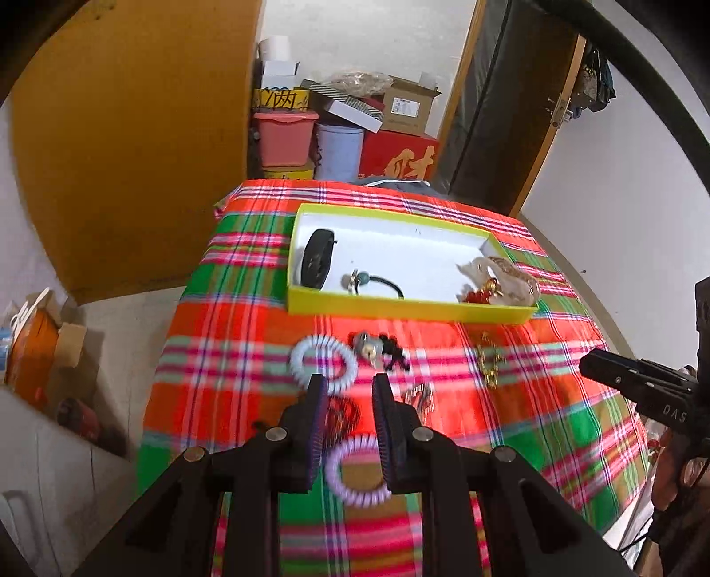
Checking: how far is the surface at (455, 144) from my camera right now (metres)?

That's 1.508 metres.

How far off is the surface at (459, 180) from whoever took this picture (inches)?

Roughly 69.1 inches.

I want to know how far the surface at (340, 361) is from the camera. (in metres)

0.219 metres, roughly.

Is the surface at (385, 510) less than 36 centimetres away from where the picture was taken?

Yes

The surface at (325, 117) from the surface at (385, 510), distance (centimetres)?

Looks like 108.7 centimetres.

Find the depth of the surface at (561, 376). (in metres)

Its depth is about 0.247 metres.

